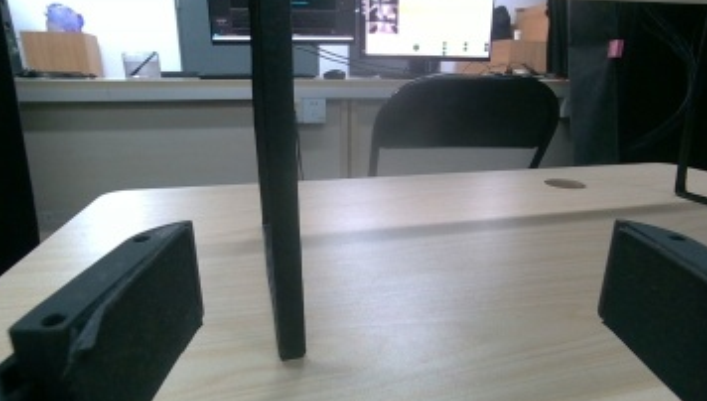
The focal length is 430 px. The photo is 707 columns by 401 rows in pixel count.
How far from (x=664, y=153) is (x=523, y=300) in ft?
4.751

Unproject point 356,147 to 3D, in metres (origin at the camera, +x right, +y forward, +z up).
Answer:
(0.012, 1.627, 0.197)

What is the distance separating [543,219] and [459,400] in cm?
27.4

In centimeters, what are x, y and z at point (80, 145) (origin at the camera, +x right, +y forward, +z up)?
(-88.7, 140.4, 17.7)

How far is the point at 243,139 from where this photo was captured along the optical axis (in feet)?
4.977

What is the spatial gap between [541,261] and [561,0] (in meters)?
1.755

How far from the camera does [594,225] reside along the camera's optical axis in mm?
394

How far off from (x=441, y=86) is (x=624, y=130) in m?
0.875

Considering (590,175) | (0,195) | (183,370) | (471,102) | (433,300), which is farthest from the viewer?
(0,195)

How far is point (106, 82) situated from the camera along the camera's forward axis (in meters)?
1.359

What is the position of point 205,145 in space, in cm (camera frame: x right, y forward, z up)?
(-51.0, 149.4, 18.8)

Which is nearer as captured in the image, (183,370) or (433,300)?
(183,370)

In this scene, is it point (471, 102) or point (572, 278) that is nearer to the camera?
point (572, 278)

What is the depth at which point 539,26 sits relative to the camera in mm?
2035

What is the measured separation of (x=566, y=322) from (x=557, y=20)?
73.19 inches

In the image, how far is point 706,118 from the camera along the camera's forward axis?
51.62 inches

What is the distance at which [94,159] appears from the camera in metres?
1.424

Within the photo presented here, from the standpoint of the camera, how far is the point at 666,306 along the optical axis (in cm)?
7.5

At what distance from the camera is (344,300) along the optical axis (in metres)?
0.267

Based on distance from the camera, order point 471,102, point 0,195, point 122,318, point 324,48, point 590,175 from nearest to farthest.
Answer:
point 122,318 < point 590,175 < point 471,102 < point 0,195 < point 324,48

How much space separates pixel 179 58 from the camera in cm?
415.5

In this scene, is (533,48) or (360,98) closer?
(360,98)

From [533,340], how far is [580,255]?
138mm
